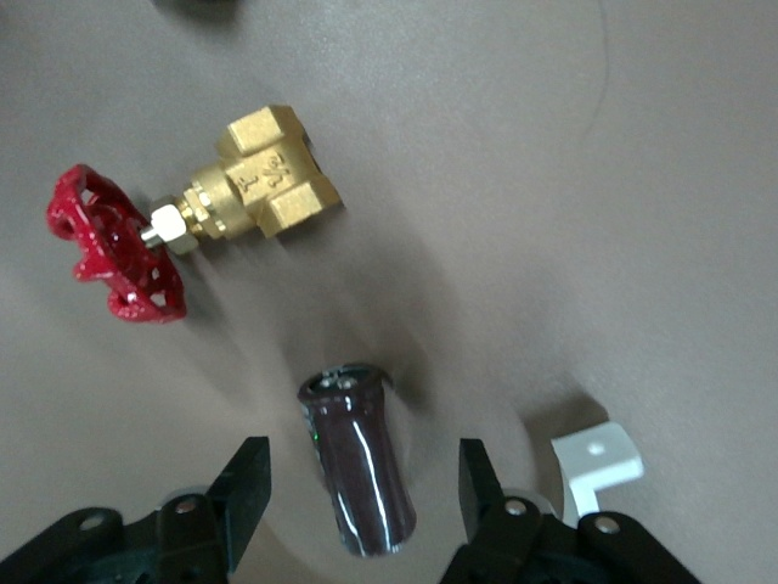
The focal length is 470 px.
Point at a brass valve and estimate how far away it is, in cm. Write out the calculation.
Pixel: (265, 183)
Endpoints: (141, 237), (308, 150)
Span in the image = √((308 − 141)² + (237 − 150)²) = 188 px
True span ≈ 5.7 cm
Depth = focal length × true span ÷ span in the image = 470 × 5.7 ÷ 188 = 14.2 cm
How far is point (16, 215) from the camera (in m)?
0.167
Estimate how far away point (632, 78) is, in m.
0.150
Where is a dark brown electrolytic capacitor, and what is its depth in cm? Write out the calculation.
Pixel: (342, 398)
Endpoints: (339, 366), (375, 555)
Span in the image = √((375 − 339)² + (555 − 366)²) = 192 px
True span ≈ 6.5 cm
Depth = focal length × true span ÷ span in the image = 470 × 6.5 ÷ 192 = 15.9 cm
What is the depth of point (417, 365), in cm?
17.6
